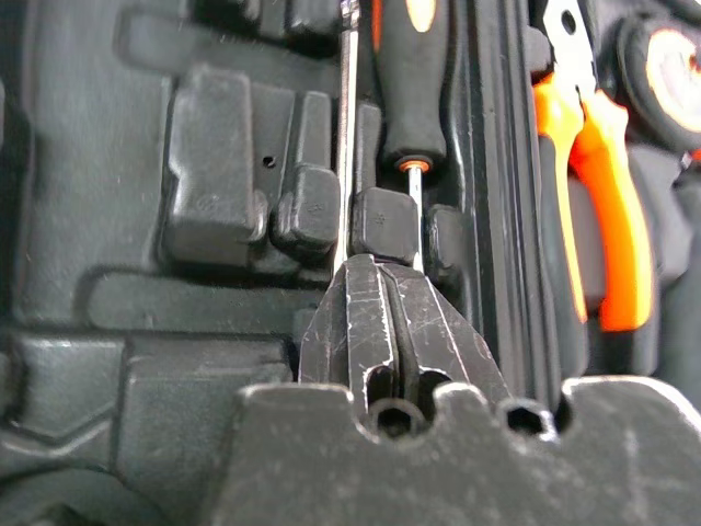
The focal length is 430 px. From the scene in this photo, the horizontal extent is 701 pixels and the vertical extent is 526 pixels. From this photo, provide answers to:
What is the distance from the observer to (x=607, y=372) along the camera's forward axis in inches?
5.72

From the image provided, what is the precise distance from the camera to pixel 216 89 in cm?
10.4

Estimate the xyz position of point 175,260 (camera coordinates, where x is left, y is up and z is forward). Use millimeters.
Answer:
(39, 0, 99)

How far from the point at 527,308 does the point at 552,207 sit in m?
0.034

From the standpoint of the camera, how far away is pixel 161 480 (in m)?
0.084

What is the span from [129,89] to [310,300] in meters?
0.073

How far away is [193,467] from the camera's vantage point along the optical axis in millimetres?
87

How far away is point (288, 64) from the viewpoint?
130 millimetres

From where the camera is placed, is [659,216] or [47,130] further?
[659,216]

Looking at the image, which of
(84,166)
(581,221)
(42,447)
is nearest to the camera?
(42,447)

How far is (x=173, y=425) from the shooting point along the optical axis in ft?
0.287

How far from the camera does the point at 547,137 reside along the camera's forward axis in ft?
0.462

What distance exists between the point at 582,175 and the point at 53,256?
166 mm

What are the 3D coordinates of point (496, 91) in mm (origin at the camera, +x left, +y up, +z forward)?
(-48, 53, 136)

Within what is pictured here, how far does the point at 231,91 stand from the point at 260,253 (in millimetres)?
40

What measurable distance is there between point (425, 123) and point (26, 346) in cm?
11.2

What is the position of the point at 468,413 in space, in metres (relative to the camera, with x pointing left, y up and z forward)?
(-0.014, -0.017, 0.048)

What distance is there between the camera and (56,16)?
107mm

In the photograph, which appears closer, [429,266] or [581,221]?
[429,266]

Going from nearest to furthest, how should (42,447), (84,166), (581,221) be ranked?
(42,447) < (84,166) < (581,221)

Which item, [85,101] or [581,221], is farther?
[581,221]

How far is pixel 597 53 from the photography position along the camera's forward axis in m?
0.164

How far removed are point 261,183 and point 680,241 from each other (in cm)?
15.2
